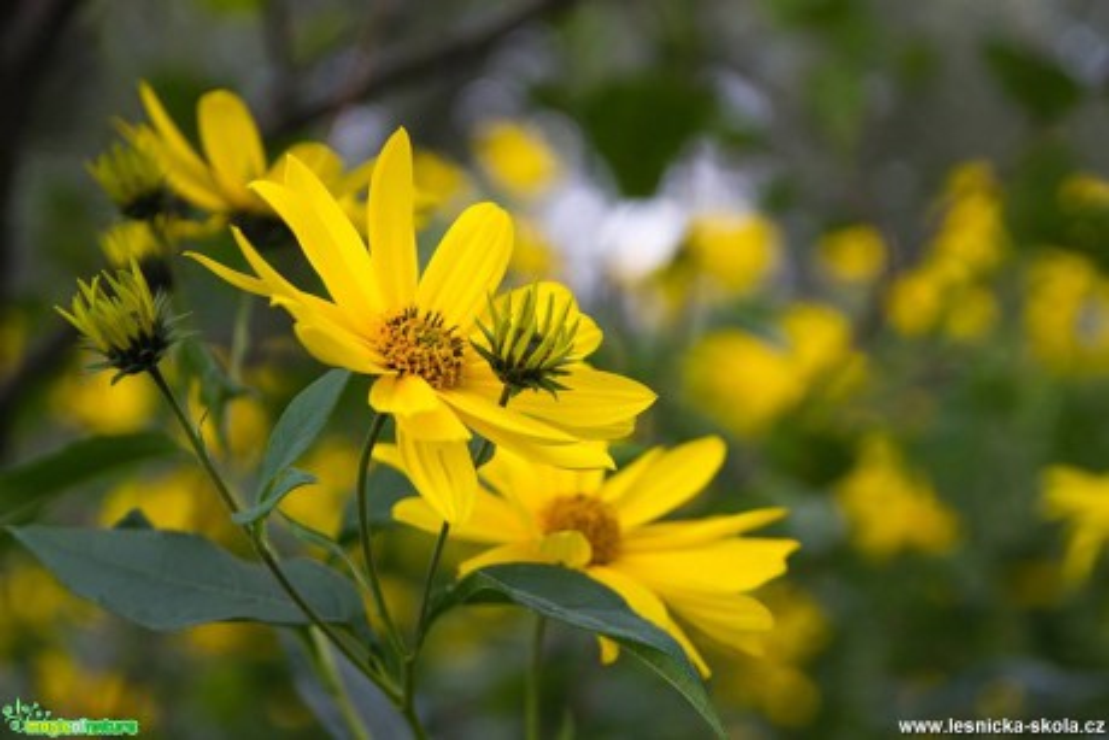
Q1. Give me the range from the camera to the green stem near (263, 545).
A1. approximately 0.366 m

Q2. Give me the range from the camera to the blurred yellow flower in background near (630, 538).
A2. approximately 0.433 m

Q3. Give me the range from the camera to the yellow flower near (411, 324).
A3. approximately 0.389 m

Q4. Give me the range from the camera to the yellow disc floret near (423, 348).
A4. approximately 0.380 m

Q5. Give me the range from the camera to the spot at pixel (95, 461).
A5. approximately 0.430 m

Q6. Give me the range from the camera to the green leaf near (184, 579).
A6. approximately 0.378 m

